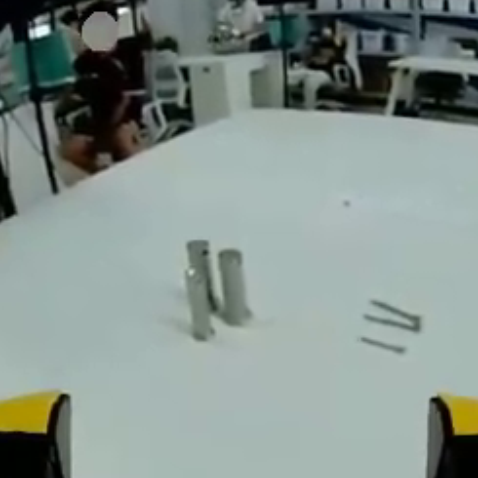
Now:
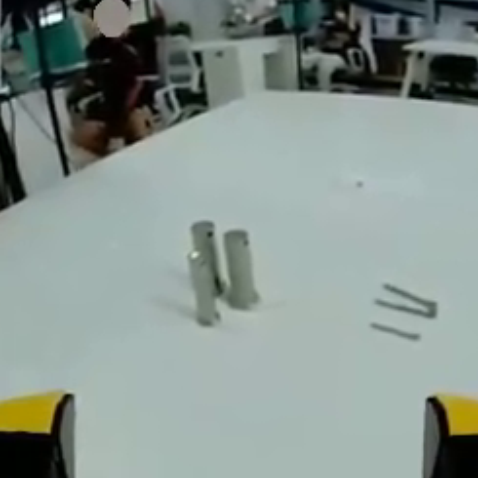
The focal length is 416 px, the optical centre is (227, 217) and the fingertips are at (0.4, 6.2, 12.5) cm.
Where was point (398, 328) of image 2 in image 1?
[386, 342]
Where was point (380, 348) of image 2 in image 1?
[369, 362]
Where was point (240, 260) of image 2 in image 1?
[234, 278]
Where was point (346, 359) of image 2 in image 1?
[336, 372]
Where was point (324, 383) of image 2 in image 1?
[316, 394]
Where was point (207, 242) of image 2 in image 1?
[202, 261]
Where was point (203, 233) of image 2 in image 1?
[199, 251]
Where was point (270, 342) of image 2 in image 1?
[263, 357]
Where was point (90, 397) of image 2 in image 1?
[85, 409]
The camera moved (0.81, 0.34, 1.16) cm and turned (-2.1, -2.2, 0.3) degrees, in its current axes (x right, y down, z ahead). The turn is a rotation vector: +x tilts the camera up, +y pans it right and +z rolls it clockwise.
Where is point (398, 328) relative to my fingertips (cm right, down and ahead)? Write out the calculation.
In image 1: (386, 342)
Lens distortion: too large to triangulate
Depth ≈ 29.3 cm
Right of the camera ≈ 13.2 cm
Down from the camera ≈ 8.5 cm
Offset = (right, down, depth) - fingertips = (13.2, 8.5, 29.3) - (0.4, 6.2, 12.5) = (12.8, 2.3, 16.8) cm
Would the fingertips close on that exact spot? no
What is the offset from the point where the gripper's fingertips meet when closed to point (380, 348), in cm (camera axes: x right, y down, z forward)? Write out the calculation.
In image 1: (369, 362)
Lens distortion: too large to triangulate
Depth ≈ 27.8 cm
Right of the camera ≈ 11.2 cm
Down from the camera ≈ 9.5 cm
Offset = (right, down, depth) - fingertips = (11.2, 9.5, 27.8) - (0.4, 6.2, 12.5) = (10.8, 3.3, 15.3) cm
Would the fingertips close on that exact spot? no
